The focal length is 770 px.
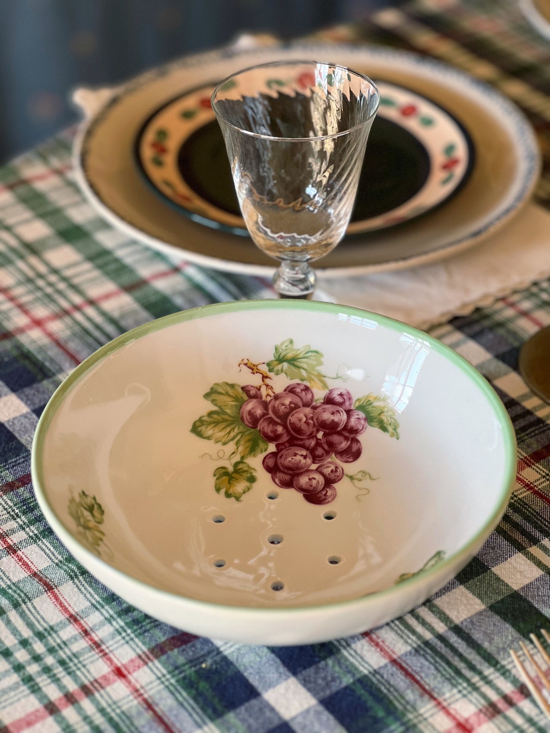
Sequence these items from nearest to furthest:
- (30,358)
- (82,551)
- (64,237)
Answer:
(82,551) → (30,358) → (64,237)

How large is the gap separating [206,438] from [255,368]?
0.06 metres

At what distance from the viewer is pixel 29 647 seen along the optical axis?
0.42 meters

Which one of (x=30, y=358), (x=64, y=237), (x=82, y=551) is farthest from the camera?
(x=64, y=237)

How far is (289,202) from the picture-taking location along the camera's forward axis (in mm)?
548

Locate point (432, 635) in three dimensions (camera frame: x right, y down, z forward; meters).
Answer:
(0.09, 0.15, 0.43)

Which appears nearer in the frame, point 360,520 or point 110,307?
point 360,520

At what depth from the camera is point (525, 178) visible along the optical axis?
73 centimetres

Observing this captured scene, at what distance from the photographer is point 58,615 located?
44 centimetres

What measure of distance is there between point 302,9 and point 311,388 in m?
1.83

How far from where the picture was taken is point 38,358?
618 mm

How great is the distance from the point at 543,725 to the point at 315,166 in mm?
362

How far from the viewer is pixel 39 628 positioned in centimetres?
43

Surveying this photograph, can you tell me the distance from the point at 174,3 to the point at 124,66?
196 mm

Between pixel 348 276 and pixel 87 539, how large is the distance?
0.34 m

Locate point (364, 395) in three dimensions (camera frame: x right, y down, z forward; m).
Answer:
(0.06, 0.02, 0.51)

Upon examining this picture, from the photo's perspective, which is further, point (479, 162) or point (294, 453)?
point (479, 162)

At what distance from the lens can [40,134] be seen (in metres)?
1.98

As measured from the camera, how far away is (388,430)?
50cm

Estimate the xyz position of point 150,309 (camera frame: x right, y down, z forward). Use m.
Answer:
(-0.11, -0.05, 0.67)

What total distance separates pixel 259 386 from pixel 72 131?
1.74 ft

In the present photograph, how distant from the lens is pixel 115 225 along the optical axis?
0.67 meters

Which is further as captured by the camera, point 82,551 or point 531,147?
point 531,147
